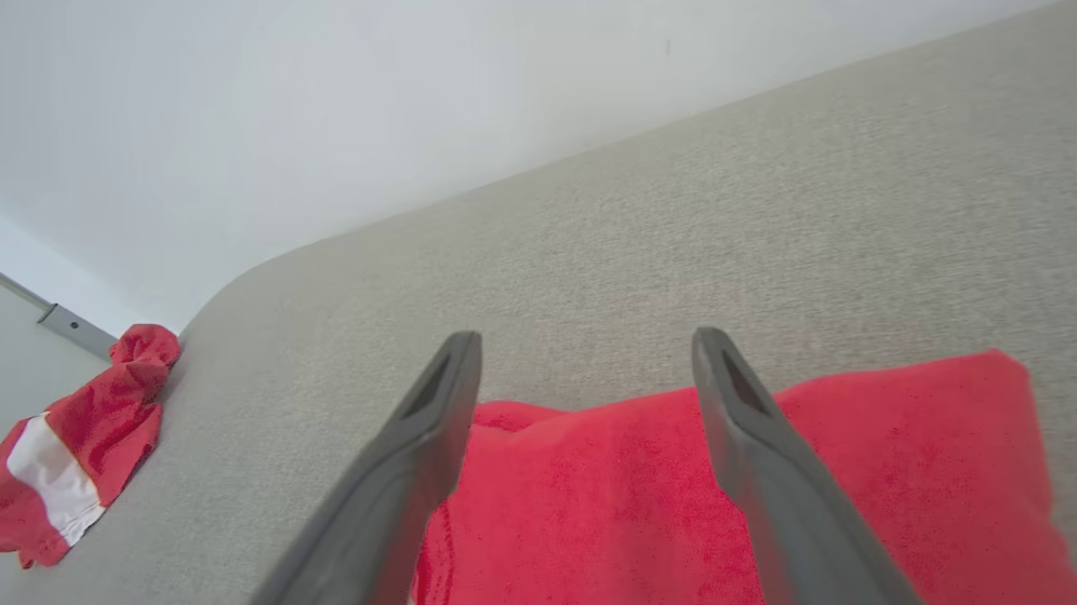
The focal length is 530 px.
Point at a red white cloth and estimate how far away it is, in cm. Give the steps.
Pixel: (64, 461)
Edge pixels: (45, 410), (127, 481)
Span in pixels = √((127 − 45)² + (481 − 410)²) = 108 px
True span ≈ 8.2 cm
Distance = focal length × true span ÷ span in pixels = 530 × 8.2 ÷ 108 = 40.2 cm
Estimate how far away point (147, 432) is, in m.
0.419
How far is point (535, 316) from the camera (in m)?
0.298
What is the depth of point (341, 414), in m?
0.321
